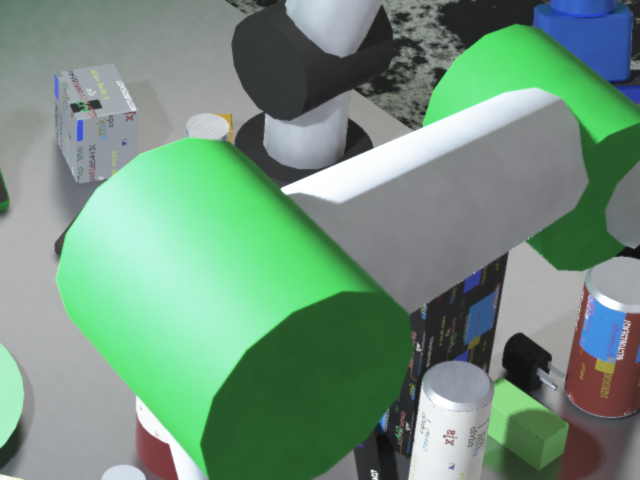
<question>Give me the range from the camera to the charger near (529, 362).
A) 3.2 metres
B) 5.8 metres
C) 1.8 metres
D) 10.5 metres</question>
<answer>C</answer>
<question>The can near (607, 341) is how far from the box near (95, 121)?
A) 0.3 metres
B) 0.2 metres
C) 0.8 metres
D) 0.5 metres</question>
<answer>D</answer>
<question>What depth would a depth sensor at the camera report for the box near (95, 121)?
A) 1.0 metres
B) 1.9 metres</question>
<answer>B</answer>
<question>Depth estimate for the can near (607, 341), please.
A) 1.7 metres
B) 1.0 metres</question>
<answer>A</answer>
<question>Tell me the distance from the viewpoint to the block near (526, 425).
A) 0.2 metres
B) 0.8 metres
C) 0.4 metres
D) 1.7 metres</question>
<answer>D</answer>
